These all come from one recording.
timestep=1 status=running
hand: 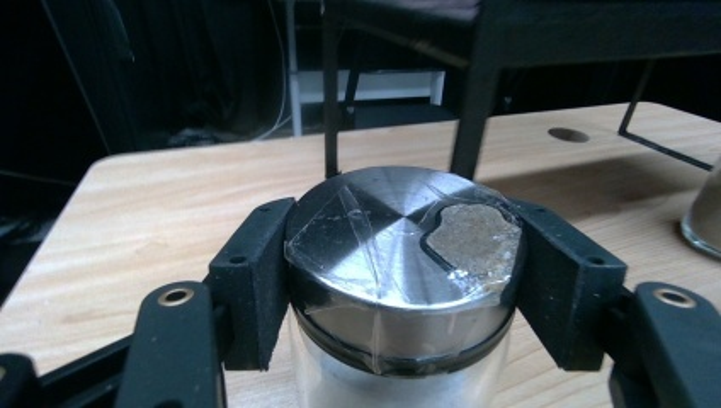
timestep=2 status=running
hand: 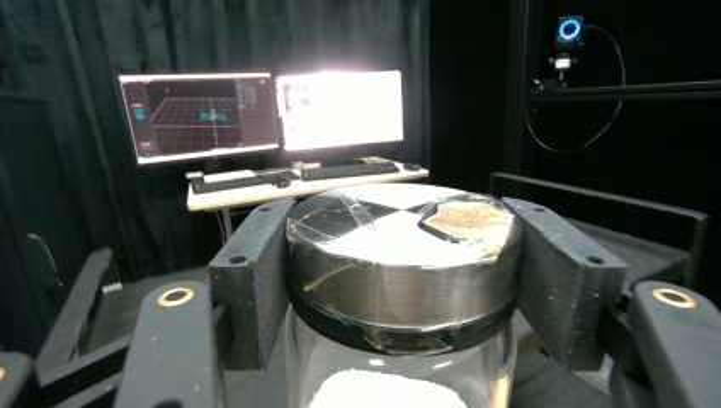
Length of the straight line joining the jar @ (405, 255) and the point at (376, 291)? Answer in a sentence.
The 3D distance between the jar @ (405, 255) and the point at (376, 291) comes to 0.9 centimetres.
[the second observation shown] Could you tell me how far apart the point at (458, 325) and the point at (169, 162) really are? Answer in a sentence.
As the crow flies, the point at (458, 325) to the point at (169, 162) is 195.3 centimetres.
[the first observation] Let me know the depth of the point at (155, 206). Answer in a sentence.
From where the picture was taken, the point at (155, 206) is about 21.7 centimetres away.
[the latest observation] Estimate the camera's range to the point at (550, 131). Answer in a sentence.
The point at (550, 131) appears at a camera distance of 131.6 centimetres.
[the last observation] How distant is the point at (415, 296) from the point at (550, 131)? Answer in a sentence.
A string stretched from the point at (550, 131) to the point at (415, 296) would measure 144.4 centimetres.
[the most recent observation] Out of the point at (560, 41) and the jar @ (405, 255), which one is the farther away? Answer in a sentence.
Of the two, the point at (560, 41) and the jar @ (405, 255), the farther is the point at (560, 41).
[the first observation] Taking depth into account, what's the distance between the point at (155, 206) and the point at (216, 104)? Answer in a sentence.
Taking depth into account, the point at (155, 206) and the point at (216, 104) are 152.8 centimetres apart.
